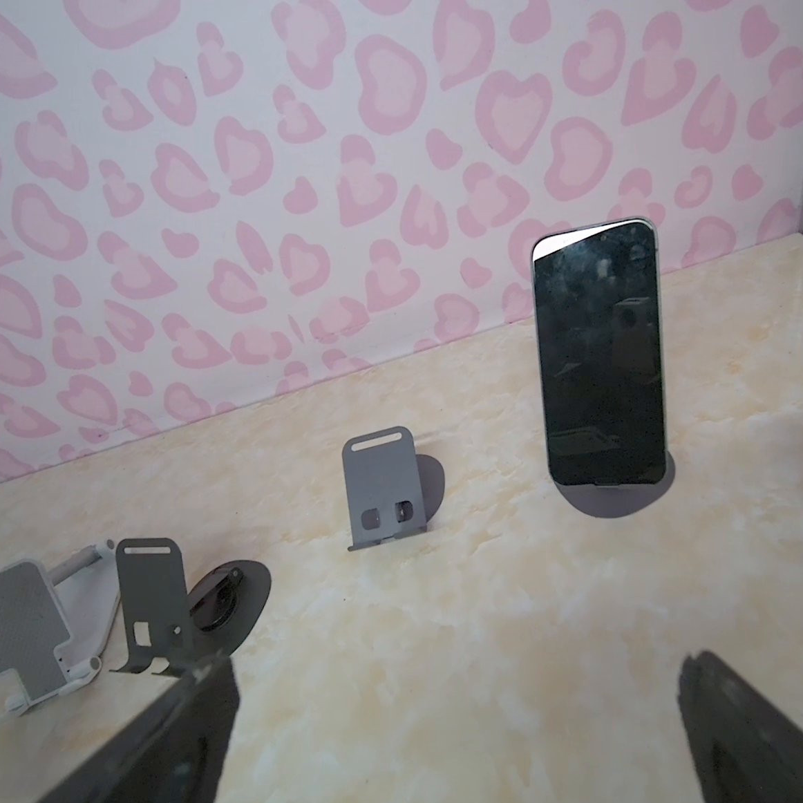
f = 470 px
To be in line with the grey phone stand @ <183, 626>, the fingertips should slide 6.9 in to the left.
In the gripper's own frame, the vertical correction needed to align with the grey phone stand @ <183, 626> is 6.5 in down.
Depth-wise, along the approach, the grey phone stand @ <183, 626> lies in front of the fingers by 6.1 in.
